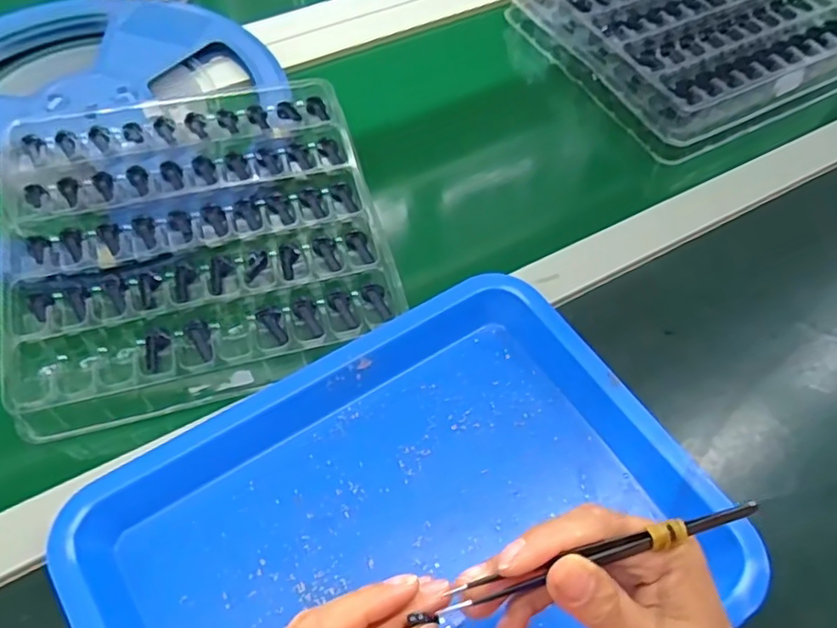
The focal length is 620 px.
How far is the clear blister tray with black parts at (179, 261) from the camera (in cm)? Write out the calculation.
Edge pixels: (0, 358), (396, 266)
True span ≈ 29.7 cm
Span in pixels = √((396 - 0)² + (358 - 266)²) = 407 px
Distance = focal length · true span / span in pixels = 620 · 29.7 / 407 = 45.2 cm
